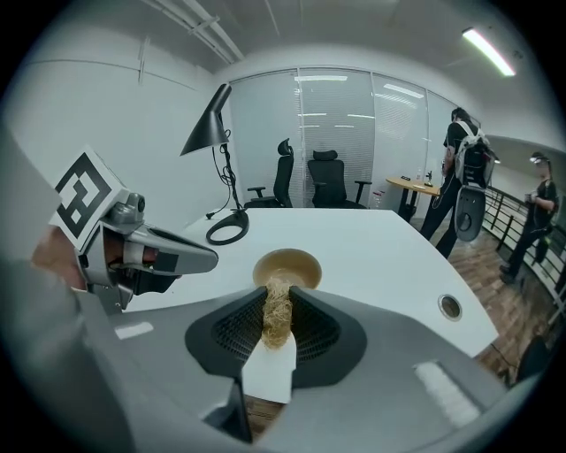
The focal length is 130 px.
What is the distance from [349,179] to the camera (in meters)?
1.846

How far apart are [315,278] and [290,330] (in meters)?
0.142

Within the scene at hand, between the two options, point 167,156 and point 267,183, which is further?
point 267,183

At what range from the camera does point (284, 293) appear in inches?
4.12

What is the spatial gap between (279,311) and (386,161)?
2.403 metres

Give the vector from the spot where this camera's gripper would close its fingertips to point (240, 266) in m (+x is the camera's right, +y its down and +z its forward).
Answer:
(-0.089, 0.050, 0.188)

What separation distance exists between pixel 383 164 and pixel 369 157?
0.858ft

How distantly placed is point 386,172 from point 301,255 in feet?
7.491

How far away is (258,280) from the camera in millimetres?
225

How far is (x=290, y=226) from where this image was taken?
17.67 inches

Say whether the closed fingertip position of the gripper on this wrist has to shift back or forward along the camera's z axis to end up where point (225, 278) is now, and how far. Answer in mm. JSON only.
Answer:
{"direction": "forward", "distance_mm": 158}

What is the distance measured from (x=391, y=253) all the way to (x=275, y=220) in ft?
1.257

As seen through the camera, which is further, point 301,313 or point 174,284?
point 174,284

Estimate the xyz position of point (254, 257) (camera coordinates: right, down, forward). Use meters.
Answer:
(-0.068, 0.087, 0.325)

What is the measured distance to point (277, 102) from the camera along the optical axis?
153.1 cm

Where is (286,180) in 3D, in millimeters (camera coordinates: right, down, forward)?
(47, -435, 1339)

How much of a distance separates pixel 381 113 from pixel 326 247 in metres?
2.312

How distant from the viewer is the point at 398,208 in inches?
72.61

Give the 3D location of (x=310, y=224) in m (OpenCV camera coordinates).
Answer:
(0.102, 0.007, 0.457)

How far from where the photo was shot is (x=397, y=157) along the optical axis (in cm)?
154.1

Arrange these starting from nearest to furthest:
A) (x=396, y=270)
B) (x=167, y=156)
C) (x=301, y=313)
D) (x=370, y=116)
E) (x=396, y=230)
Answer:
1. (x=301, y=313)
2. (x=396, y=270)
3. (x=396, y=230)
4. (x=167, y=156)
5. (x=370, y=116)

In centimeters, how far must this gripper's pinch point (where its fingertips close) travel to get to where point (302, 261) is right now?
15.7

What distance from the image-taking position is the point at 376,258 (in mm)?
278

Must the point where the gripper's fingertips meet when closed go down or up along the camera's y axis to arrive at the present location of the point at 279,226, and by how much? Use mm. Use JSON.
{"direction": "up", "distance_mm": 38}

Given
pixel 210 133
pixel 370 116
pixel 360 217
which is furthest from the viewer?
pixel 370 116

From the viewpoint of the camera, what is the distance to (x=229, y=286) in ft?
0.804

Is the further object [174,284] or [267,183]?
[267,183]
